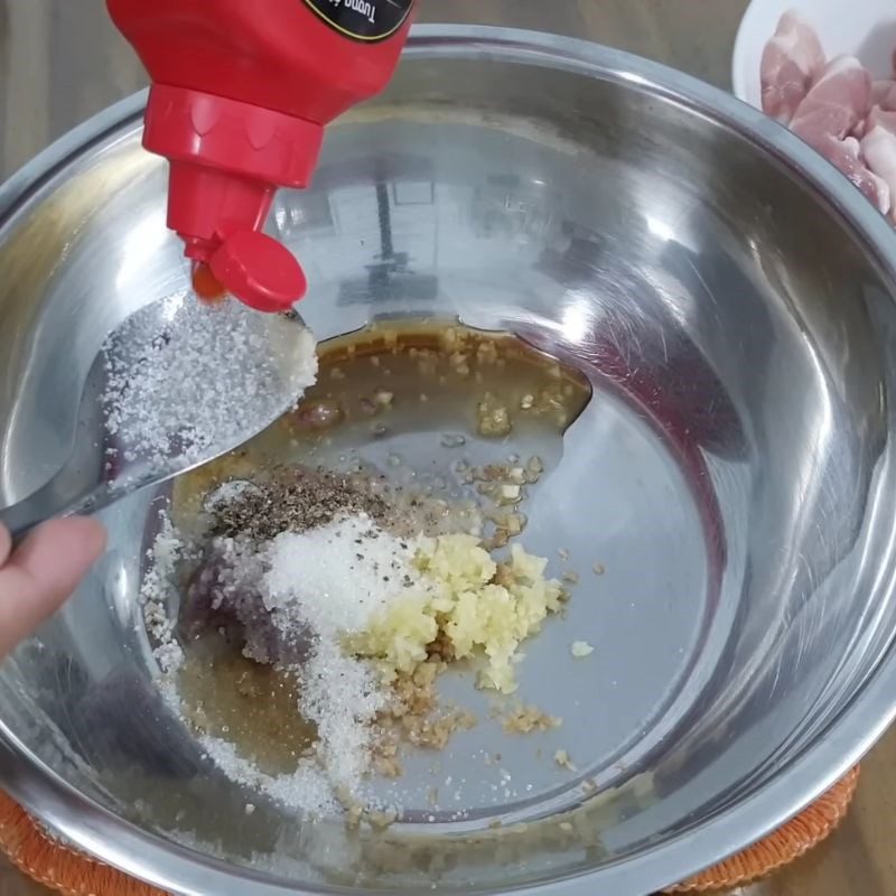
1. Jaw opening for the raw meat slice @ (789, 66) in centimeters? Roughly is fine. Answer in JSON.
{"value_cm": 2}
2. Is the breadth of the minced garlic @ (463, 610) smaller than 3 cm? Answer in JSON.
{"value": false}
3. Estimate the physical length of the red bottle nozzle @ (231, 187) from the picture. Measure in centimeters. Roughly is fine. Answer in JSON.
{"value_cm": 6}
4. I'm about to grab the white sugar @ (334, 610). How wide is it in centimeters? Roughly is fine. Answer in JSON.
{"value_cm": 4}
